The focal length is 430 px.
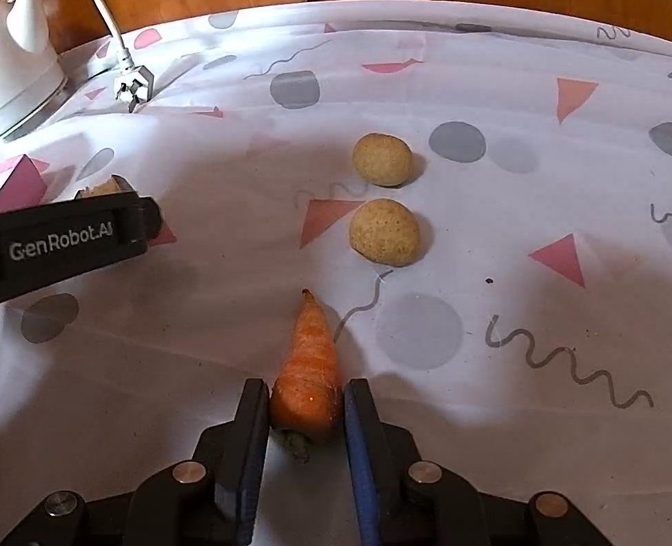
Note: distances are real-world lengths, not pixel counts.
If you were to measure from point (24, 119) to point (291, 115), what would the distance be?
0.31 meters

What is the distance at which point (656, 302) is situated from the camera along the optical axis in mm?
138

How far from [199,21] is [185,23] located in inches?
0.69

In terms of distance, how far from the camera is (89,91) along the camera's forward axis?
35.4 centimetres

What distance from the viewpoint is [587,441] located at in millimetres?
110

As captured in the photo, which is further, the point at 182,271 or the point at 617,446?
the point at 182,271

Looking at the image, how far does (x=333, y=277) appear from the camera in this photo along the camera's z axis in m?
0.17

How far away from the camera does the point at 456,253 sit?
16.7 centimetres

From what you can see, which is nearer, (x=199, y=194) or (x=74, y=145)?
(x=199, y=194)

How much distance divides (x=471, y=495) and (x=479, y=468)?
1.75 inches

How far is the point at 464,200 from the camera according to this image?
186 mm

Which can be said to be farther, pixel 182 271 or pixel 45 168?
pixel 45 168

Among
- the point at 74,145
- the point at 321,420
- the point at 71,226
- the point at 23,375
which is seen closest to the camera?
the point at 71,226

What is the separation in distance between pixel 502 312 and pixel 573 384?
38 mm

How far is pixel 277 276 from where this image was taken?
0.17 meters

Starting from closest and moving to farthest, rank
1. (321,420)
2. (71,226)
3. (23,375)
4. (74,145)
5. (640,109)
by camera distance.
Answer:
(71,226) → (321,420) → (23,375) → (640,109) → (74,145)

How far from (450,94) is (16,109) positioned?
40.5 centimetres

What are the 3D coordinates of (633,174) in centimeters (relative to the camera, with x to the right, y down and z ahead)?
(16.2, -5.3, 18.4)

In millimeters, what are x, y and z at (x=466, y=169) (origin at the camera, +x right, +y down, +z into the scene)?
(65, -51, 199)

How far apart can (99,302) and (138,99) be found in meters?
0.22

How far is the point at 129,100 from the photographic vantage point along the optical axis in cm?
30.6

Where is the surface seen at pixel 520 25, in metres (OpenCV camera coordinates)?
(0.159, -0.208, 0.290)

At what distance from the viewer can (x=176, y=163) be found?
22.1cm
